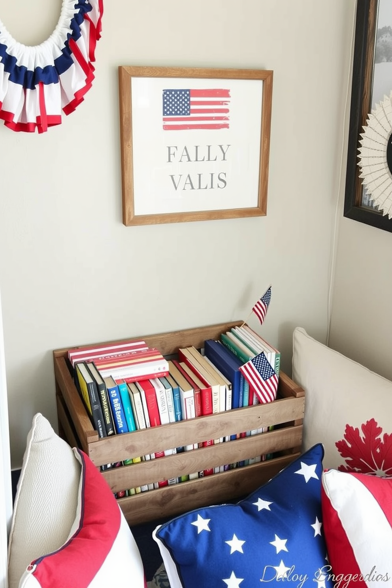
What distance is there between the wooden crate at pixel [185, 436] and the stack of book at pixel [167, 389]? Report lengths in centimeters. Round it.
roughly 9 cm
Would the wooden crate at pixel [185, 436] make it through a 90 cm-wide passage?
yes
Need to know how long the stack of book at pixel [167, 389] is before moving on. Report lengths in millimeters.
361 mm.
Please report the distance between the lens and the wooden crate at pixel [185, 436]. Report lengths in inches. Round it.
Roughly 65 in.
